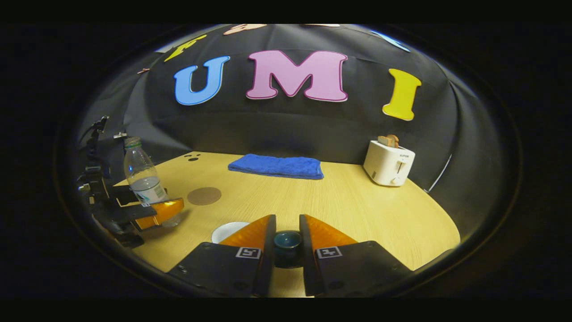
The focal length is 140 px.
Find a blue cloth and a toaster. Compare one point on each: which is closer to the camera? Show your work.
Blue cloth: pixel (277, 166), depth ~ 53.9 cm
Toaster: pixel (388, 163), depth ~ 37.7 cm
Compare the depths: 37.7 < 53.9
Answer: toaster
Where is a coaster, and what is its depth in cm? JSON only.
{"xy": [204, 196], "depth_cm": 35.3}
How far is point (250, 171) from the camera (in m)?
0.52
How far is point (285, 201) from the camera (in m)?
0.35
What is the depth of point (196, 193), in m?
0.36
